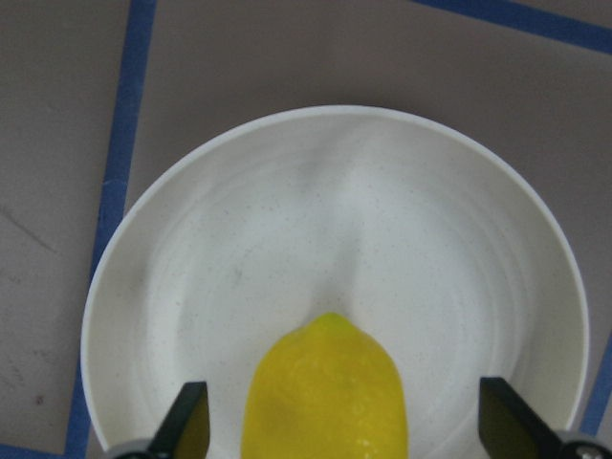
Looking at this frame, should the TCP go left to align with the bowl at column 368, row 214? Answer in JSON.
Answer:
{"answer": false}
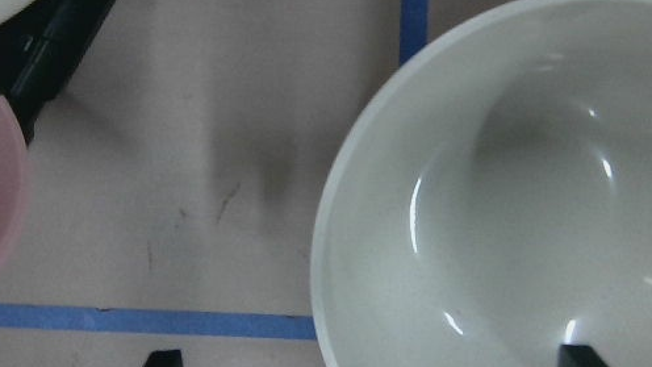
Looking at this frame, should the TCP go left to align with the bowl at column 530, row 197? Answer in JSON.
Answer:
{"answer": false}
